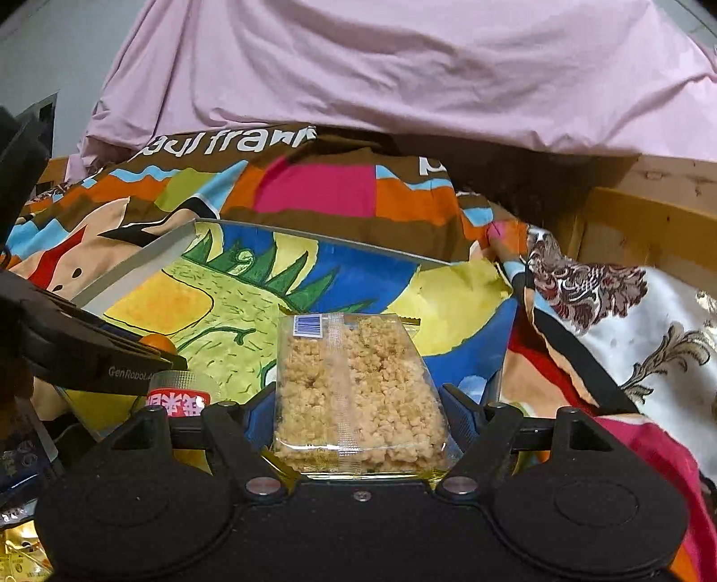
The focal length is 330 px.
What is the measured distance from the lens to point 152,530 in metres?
0.037

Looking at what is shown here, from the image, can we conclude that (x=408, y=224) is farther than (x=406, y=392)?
Yes

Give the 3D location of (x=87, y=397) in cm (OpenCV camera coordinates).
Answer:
(-17.3, 5.6, 15.2)

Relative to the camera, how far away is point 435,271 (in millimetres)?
277

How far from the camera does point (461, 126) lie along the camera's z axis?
0.419m

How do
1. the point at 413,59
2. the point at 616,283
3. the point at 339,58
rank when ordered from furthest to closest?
the point at 339,58 > the point at 413,59 > the point at 616,283

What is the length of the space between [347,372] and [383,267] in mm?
172

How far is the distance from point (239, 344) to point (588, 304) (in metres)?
0.299

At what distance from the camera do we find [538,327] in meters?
0.230

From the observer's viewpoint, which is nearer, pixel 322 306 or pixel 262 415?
pixel 262 415

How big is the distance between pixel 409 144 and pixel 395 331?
0.442 metres

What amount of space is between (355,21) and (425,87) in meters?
0.191

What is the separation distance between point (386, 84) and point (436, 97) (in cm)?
8.3

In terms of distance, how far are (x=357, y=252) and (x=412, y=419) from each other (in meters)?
0.207

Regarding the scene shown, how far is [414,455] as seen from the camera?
109mm

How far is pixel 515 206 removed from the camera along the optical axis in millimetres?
614

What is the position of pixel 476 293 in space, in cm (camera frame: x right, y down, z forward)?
(8.9, -1.2, 25.2)

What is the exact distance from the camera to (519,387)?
17.2cm

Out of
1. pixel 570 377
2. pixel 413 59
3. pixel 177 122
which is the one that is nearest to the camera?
pixel 570 377

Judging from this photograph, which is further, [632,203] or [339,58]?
[339,58]

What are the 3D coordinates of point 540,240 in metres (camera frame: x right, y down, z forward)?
(0.226, -0.087, 0.377)

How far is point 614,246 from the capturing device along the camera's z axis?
365 millimetres

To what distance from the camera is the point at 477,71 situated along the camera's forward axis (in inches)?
14.80
